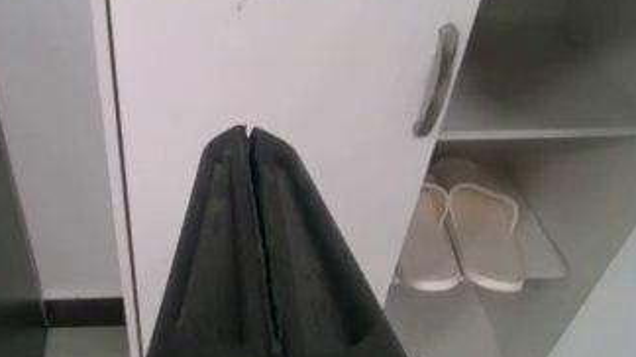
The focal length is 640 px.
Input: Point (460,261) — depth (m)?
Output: Around 0.762 metres.
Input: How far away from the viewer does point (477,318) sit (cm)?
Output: Around 98.5 centimetres.
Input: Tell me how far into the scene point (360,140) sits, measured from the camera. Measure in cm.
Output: Around 51.4 centimetres.
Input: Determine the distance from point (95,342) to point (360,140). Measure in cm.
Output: Around 70.6 centimetres.
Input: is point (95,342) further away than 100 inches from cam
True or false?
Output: False.
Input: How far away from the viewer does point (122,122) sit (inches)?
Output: Around 18.0 inches.
